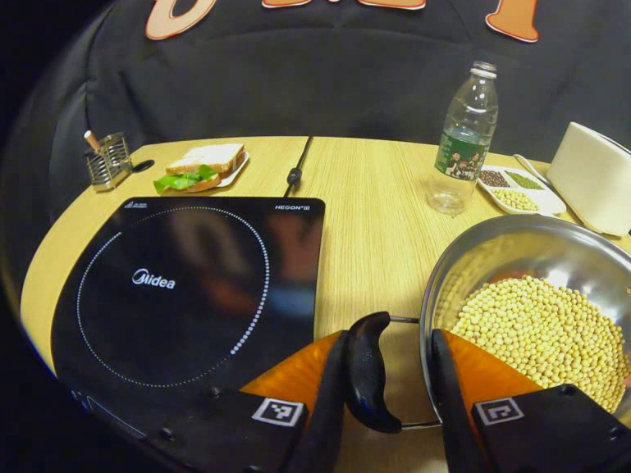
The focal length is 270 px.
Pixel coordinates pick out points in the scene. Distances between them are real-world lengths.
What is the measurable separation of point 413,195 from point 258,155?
280mm

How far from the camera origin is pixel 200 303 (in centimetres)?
16.1

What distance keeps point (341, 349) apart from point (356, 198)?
0.249 meters

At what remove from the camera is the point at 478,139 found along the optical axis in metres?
0.218

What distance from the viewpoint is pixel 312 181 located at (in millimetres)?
367

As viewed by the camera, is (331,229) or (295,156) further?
(295,156)

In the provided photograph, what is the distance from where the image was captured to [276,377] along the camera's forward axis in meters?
0.094

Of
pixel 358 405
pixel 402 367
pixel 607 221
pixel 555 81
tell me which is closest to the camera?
pixel 358 405

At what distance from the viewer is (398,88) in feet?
1.558

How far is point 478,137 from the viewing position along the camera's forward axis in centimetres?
21.6

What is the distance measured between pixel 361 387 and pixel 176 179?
0.363 metres

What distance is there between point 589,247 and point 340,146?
43.9cm

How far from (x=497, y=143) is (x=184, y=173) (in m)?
0.696

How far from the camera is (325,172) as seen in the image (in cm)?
38.6

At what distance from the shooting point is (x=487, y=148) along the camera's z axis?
0.227 metres

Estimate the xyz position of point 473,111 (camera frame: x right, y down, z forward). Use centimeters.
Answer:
(15.2, -14.6, 20.2)

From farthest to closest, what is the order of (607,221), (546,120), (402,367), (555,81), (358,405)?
1. (546,120)
2. (555,81)
3. (607,221)
4. (402,367)
5. (358,405)

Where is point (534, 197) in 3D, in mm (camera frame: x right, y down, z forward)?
(343, -69, 305)

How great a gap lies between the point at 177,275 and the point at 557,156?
1.929 ft

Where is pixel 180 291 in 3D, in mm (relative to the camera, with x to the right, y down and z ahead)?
(-100, 45, 168)

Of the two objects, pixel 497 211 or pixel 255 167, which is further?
pixel 255 167

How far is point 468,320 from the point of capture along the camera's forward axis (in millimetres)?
165
